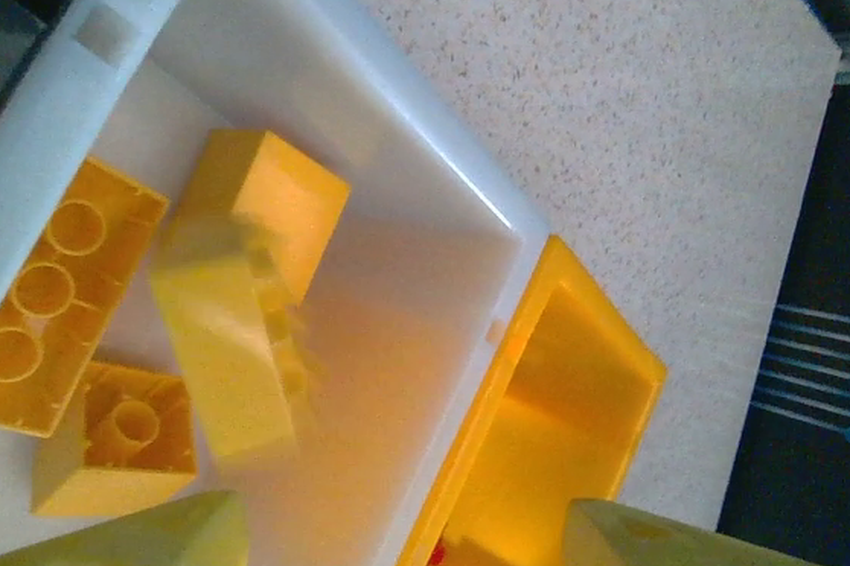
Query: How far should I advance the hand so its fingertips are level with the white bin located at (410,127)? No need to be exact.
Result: 6 cm
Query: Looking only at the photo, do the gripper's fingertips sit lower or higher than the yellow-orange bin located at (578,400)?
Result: lower
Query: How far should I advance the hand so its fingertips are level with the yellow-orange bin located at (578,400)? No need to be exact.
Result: 15 cm
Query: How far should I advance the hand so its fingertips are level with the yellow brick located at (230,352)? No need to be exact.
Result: 6 cm
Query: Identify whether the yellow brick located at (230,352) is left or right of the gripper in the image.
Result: left
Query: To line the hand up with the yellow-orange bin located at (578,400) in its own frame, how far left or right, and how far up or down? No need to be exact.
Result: 8 cm right, 8 cm down
